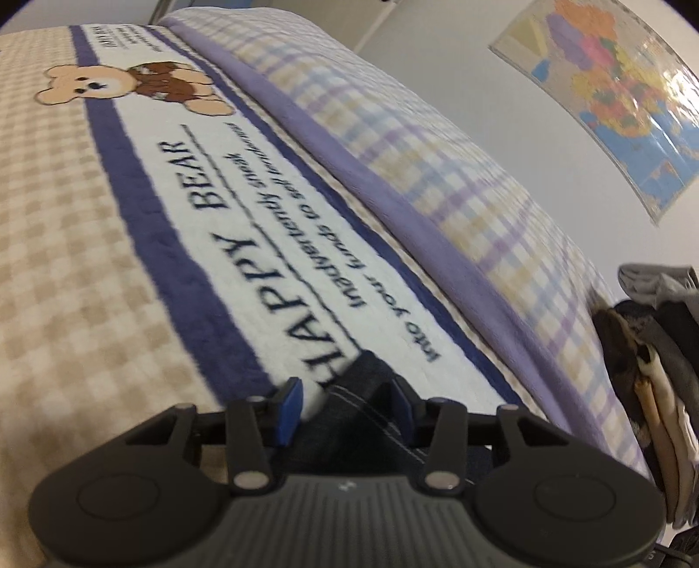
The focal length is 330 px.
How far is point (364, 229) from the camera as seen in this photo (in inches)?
10.99

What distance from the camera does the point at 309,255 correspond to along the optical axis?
21.8cm

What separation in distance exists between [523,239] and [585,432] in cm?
20.9

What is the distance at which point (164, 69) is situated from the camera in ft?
0.93

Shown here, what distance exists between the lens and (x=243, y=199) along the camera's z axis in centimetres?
21.7

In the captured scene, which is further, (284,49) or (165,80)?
(284,49)

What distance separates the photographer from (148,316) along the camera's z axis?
5.17 inches

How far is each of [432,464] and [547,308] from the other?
0.850ft

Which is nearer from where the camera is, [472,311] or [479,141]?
[472,311]

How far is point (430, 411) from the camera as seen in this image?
0.338 feet

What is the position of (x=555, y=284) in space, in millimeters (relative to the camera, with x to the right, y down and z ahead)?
(211, -24, 282)

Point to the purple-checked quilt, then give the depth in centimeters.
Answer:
[437, 153], 32.2 centimeters

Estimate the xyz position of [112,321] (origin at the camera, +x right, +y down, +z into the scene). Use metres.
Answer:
(-0.104, 0.006, 0.119)

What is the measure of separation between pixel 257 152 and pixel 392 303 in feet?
0.60

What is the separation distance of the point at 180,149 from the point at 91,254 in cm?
13.0

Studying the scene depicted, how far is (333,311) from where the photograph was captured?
19.8 centimetres

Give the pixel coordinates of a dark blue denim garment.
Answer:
(366, 419)

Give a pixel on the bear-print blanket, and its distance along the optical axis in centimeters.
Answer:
(244, 244), 19.3 centimeters

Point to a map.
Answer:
(612,88)

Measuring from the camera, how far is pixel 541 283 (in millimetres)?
273

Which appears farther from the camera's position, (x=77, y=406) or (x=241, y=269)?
(x=241, y=269)
